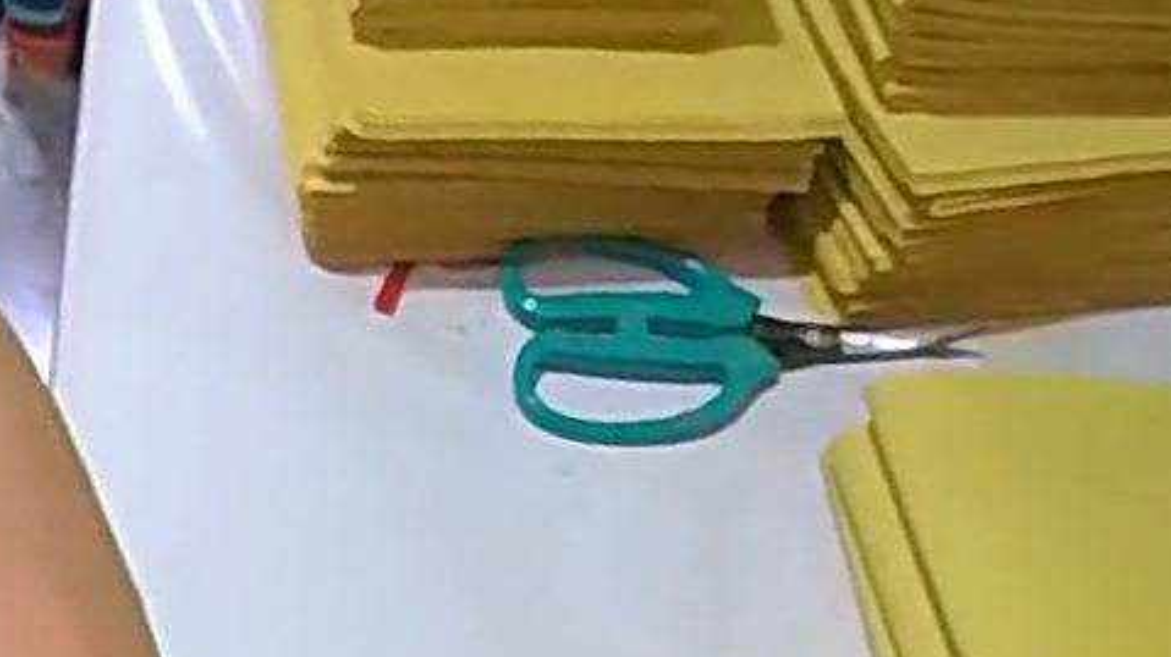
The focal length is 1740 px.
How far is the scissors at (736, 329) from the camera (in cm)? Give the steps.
Opposite edges: (516, 353), (975, 353)
Real size parallel to the image plane ≈ 14.7 cm
Size in pixels = 975 - 516 = 459 px
Distance from the camera = focal length × real size / size in pixels = 1740 × 14.7 / 459 = 55.7 cm
